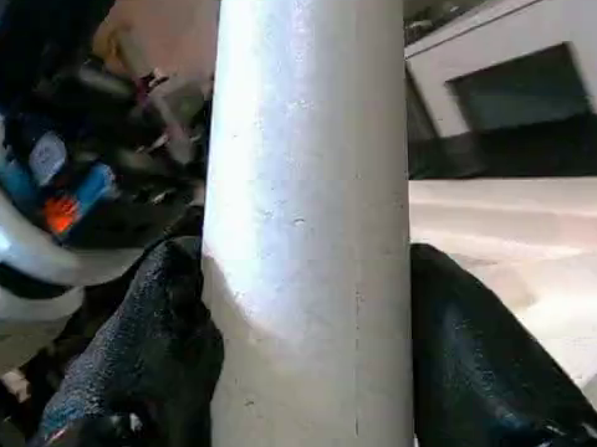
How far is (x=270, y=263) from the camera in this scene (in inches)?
3.29

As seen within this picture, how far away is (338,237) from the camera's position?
0.085m

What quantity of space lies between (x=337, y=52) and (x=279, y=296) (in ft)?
0.157

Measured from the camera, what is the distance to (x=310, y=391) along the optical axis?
0.255 feet

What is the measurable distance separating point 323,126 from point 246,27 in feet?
0.092

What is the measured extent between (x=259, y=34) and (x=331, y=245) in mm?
45

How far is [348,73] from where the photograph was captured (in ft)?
0.308

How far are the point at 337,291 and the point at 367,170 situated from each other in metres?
0.023

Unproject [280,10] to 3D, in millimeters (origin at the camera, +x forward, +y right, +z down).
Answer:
(97, -4, -43)

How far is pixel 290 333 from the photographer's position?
0.263 ft

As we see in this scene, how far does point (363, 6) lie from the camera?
0.099 m

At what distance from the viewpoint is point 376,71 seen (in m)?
0.097

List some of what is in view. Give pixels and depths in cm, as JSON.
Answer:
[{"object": "leg", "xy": [307, 234], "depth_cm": 8.4}]

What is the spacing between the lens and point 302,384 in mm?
78

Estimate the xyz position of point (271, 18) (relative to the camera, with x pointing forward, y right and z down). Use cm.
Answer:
(9.7, -0.6, -4.1)
